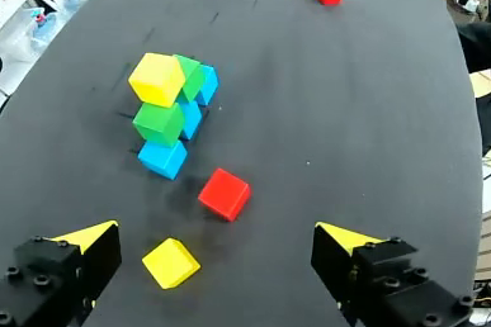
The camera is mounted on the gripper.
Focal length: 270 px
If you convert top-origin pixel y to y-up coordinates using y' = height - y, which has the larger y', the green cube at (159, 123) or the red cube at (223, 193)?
The green cube
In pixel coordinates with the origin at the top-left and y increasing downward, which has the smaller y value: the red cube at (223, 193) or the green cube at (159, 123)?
The green cube
